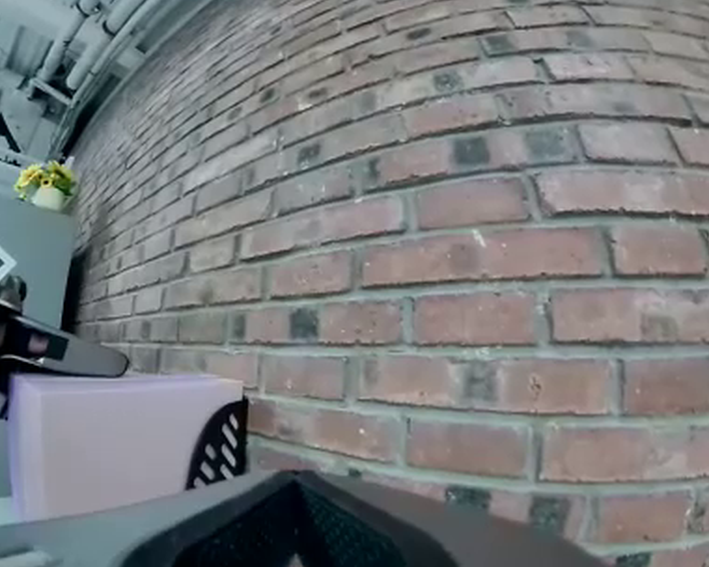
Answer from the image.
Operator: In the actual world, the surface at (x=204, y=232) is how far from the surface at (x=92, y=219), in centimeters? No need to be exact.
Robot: 76
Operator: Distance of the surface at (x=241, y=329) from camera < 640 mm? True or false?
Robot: true
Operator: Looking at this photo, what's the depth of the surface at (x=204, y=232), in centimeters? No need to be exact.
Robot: 43
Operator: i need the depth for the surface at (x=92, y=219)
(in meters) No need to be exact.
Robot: 0.75
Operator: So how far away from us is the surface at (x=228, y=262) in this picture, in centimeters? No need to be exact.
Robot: 39
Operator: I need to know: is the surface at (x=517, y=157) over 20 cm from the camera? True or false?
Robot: true
